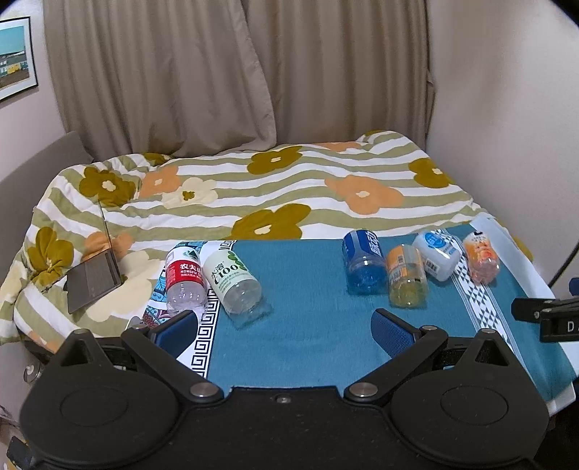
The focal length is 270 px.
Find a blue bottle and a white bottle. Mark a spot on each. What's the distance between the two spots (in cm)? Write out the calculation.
Blue bottle: at (364, 261), depth ≈ 36.6 cm
White bottle: at (184, 273), depth ≈ 37.9 cm
Difference across the image ≈ 26.1 cm
Depth difference = 37.9 - 36.6 = 1.3 cm
Total distance = √(difference across the image² + depth difference²) = √(26.1² + 1.3²) = 26.1 cm
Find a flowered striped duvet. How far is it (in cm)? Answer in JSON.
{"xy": [379, 183], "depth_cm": 98.8}
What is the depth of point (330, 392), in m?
0.06
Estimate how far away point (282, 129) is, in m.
1.44
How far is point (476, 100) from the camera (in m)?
0.81
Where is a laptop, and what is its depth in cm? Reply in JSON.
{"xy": [95, 278], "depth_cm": 72.7}
